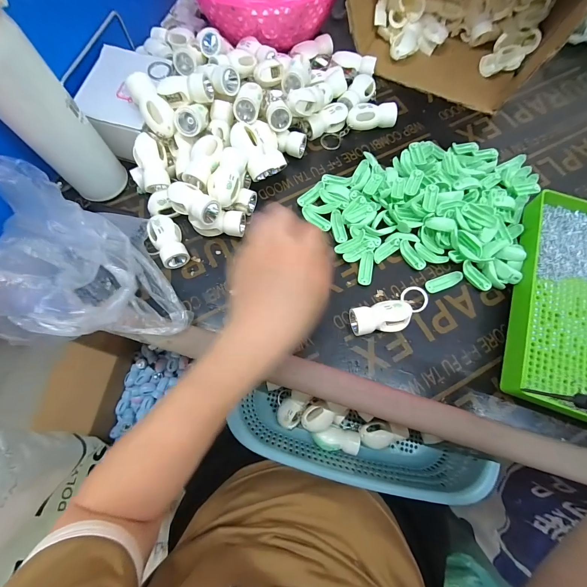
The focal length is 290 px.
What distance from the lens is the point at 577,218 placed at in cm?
34.4

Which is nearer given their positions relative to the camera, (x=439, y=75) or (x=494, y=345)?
(x=494, y=345)

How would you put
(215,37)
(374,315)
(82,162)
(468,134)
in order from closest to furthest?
(374,315) → (82,162) → (215,37) → (468,134)

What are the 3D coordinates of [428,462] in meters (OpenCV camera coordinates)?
(0.191, 0.238, 0.410)

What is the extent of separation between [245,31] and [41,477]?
0.725 meters

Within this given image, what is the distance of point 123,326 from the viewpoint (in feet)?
0.980

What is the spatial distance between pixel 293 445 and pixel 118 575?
21.7 cm

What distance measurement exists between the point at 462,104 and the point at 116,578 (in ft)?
2.151

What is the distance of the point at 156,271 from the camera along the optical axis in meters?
0.315

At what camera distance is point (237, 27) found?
0.406 meters

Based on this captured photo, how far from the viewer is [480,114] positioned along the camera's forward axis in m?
0.429

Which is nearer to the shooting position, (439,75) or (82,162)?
(82,162)

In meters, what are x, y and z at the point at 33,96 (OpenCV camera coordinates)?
(-0.242, -0.183, 0.270)

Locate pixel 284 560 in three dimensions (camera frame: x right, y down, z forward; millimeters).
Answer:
(-9, 252, 274)

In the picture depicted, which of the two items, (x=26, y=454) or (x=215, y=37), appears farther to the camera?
(x=26, y=454)

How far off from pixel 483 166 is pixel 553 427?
321 millimetres

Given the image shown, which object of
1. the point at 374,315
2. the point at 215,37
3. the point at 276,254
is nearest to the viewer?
the point at 276,254

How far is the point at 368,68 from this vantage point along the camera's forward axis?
16.93 inches

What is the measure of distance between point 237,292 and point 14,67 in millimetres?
270

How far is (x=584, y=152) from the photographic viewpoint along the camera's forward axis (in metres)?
0.409

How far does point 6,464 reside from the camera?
390mm

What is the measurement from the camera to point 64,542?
0.214m

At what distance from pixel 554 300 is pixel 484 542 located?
625 millimetres
